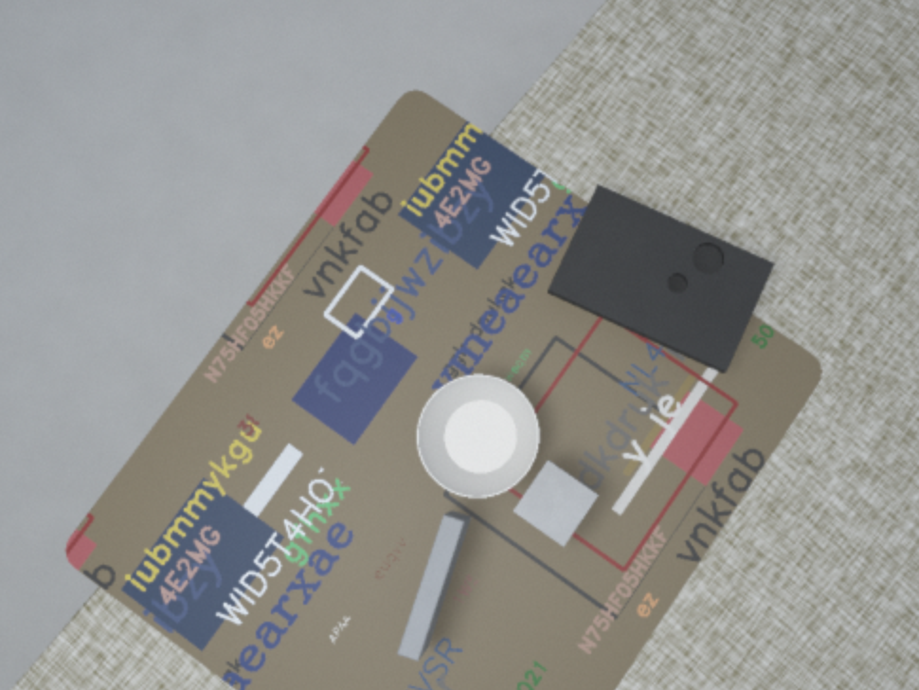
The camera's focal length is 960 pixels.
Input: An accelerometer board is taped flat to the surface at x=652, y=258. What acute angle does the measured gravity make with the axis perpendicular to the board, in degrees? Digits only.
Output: 0
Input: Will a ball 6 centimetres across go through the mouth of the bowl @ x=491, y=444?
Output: Yep
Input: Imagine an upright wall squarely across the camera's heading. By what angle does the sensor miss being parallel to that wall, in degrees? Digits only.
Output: 81
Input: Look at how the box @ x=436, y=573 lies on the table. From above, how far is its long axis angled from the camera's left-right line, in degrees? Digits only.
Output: 71
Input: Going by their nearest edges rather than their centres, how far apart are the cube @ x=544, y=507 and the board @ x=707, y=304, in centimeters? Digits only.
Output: 12
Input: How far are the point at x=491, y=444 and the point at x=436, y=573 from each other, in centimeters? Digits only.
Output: 11
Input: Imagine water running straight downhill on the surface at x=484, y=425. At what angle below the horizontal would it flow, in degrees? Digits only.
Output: 0
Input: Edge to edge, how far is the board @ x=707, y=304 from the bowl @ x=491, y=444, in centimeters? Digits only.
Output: 8
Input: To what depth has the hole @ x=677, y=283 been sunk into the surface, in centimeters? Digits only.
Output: 1
